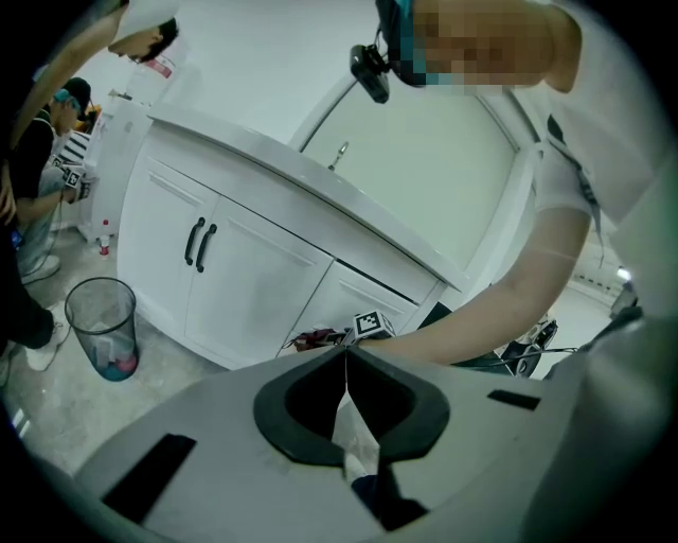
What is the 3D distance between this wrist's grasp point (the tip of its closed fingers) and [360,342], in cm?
24.3

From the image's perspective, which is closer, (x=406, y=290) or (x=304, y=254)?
(x=304, y=254)

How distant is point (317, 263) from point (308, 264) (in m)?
0.019

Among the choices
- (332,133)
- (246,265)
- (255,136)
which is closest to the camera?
(255,136)

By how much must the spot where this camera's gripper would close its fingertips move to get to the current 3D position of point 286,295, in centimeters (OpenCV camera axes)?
(-13.9, 0.7, 25.2)

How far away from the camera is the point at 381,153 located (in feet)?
2.786

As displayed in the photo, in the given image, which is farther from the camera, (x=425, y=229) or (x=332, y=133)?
(x=425, y=229)

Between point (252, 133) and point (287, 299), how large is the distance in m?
0.357

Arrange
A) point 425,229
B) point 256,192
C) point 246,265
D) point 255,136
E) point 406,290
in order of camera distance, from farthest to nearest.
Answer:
point 425,229, point 406,290, point 246,265, point 256,192, point 255,136

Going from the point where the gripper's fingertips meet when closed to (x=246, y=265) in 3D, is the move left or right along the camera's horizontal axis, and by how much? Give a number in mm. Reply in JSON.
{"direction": "left", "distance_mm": 222}

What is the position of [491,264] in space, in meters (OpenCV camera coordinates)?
(1.270, -0.044, 1.075)

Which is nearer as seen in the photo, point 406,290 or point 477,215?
point 406,290

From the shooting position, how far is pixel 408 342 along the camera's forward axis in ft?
0.960

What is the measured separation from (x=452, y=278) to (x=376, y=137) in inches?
37.61

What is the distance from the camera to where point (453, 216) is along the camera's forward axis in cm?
103.6

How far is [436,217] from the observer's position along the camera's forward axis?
40.11 inches

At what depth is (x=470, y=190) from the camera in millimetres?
991

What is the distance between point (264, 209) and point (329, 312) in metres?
0.281

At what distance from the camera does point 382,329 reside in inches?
12.62

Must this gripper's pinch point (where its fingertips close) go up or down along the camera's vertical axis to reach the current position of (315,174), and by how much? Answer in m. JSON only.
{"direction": "up", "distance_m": 0.228}

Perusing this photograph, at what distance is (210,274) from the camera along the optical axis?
31.5 centimetres

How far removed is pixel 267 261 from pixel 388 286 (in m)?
0.297

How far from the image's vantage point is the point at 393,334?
33.5 centimetres

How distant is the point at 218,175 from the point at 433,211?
3.901ft

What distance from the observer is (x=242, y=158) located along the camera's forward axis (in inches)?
10.02

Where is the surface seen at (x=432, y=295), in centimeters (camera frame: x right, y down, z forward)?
(26.3, 7.5, 42.6)

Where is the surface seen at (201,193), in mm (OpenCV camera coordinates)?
(-303, -165, 260)
